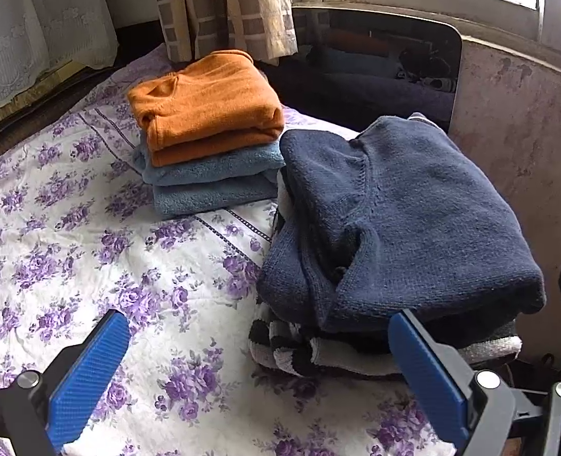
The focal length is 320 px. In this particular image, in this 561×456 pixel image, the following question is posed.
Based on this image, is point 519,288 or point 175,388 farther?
point 175,388

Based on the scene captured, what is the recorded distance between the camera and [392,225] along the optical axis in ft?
0.621

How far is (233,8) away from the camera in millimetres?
422

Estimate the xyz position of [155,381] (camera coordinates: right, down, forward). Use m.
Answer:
(-0.093, 0.117, 0.206)

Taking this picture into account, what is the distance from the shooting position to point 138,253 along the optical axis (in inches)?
11.81

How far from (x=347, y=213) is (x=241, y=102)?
0.178m

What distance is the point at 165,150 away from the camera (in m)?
0.299

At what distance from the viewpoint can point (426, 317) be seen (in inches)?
5.21

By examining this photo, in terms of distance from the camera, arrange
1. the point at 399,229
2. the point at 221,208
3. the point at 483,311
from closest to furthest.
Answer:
the point at 483,311
the point at 399,229
the point at 221,208

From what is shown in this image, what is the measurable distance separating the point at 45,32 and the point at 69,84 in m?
0.162

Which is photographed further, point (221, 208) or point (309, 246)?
point (221, 208)

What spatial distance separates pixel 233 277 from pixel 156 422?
141mm

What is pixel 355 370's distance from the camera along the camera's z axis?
0.161 metres

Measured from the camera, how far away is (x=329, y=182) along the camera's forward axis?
21.3 centimetres

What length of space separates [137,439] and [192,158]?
264 mm

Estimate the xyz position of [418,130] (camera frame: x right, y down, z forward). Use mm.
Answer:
(123, -85, 253)

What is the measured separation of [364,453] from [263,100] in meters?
0.315

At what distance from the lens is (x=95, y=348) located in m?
0.080

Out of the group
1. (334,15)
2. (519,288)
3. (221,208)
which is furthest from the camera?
(334,15)

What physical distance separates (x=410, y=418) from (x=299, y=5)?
0.703 meters

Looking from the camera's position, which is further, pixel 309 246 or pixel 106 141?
pixel 106 141

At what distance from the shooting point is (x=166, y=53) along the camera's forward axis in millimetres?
571

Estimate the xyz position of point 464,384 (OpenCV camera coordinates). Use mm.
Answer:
(49, 41, 66)
